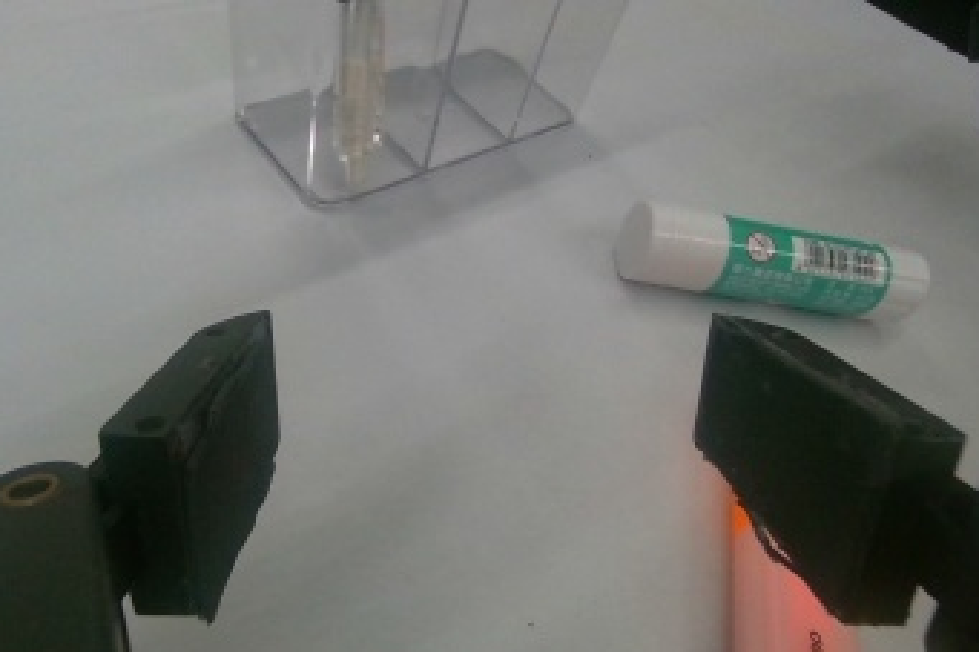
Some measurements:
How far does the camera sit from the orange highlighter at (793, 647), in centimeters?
approximately 12.8 cm
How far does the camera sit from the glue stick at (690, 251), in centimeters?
approximately 18.7 cm
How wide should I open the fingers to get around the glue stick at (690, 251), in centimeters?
approximately 2.3 cm
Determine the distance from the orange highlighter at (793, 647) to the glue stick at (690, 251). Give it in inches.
approximately 4.3 in
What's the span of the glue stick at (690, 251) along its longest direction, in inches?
approximately 3.9 in
